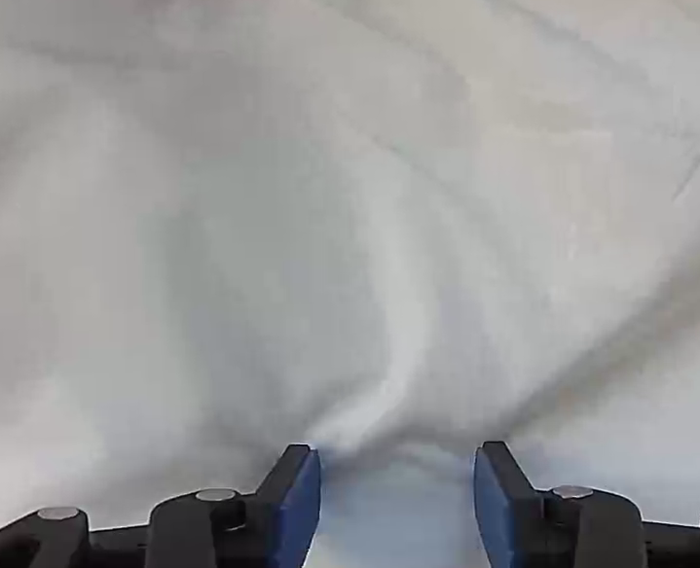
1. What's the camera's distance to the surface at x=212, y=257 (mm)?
Approximately 161 millimeters.
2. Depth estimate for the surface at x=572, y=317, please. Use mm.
153 millimeters or so.
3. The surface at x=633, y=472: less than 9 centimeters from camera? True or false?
false
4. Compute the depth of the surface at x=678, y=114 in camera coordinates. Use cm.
Depth: 18 centimeters.
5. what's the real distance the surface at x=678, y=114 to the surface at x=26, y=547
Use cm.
It comes to 18 centimeters.
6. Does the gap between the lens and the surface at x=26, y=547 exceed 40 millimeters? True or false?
true
